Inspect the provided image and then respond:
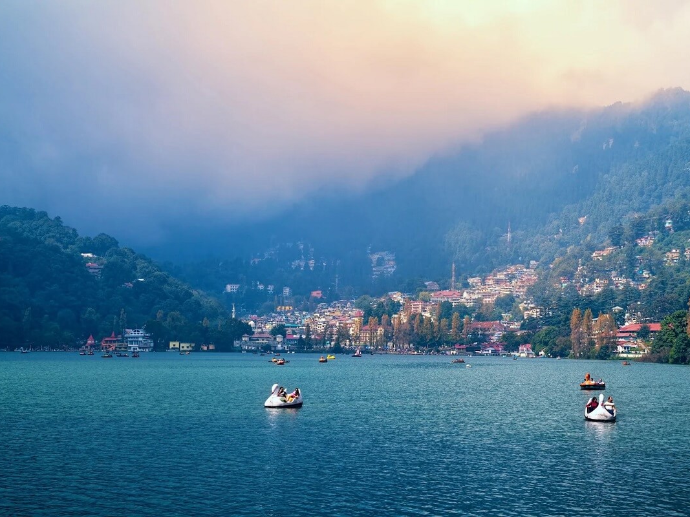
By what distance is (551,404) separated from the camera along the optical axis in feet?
218

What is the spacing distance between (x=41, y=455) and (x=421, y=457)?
19.2 m

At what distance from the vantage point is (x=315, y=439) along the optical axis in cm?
4595

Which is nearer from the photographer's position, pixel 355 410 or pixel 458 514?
pixel 458 514

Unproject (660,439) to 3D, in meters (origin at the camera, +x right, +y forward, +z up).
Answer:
(18.43, 45.05, -10.60)

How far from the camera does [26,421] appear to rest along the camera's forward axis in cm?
5249

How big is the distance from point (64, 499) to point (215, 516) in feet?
22.2

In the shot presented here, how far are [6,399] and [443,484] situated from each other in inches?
1883

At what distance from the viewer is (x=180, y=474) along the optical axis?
35307 millimetres

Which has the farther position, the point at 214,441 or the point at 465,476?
the point at 214,441

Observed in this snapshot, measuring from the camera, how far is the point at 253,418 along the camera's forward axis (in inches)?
2197

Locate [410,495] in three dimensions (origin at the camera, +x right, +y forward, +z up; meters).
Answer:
(2.67, 31.36, -9.60)

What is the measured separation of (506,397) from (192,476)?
45.5m

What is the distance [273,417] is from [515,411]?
19091 millimetres

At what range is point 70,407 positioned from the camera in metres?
62.1

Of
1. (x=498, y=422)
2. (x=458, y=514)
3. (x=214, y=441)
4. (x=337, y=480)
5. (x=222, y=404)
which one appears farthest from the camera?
(x=222, y=404)

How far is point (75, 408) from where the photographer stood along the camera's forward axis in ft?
201

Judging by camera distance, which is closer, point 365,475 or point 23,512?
point 23,512

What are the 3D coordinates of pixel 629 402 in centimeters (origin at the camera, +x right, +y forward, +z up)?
(2480, 6727, -1255)

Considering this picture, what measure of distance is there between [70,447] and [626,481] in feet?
93.1

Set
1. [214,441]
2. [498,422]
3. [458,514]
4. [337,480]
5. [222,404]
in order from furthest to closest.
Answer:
[222,404] > [498,422] > [214,441] > [337,480] > [458,514]

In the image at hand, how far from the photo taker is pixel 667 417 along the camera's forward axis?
2175 inches

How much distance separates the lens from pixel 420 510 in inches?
1140
